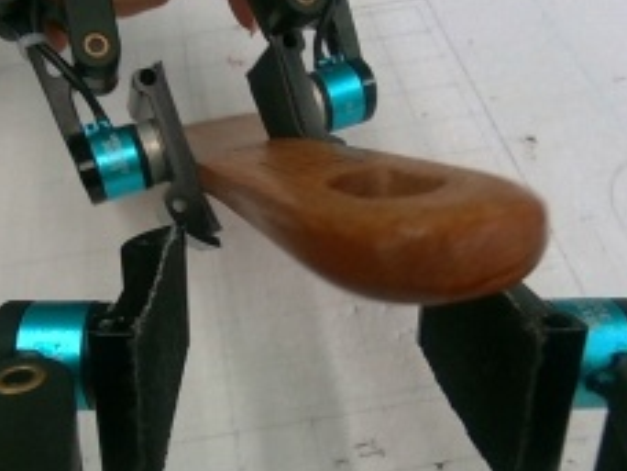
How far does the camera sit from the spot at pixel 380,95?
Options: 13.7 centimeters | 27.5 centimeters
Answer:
27.5 centimeters
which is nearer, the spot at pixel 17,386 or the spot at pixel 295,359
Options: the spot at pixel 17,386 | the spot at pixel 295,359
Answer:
the spot at pixel 17,386
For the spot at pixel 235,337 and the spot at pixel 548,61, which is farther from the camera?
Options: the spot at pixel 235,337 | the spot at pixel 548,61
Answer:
the spot at pixel 548,61
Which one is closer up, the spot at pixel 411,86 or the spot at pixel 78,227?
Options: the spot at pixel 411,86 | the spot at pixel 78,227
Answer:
the spot at pixel 78,227
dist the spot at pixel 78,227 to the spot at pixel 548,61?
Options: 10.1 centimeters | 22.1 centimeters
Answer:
22.1 centimeters
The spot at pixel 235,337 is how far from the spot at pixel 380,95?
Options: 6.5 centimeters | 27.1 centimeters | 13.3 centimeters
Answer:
13.3 centimeters
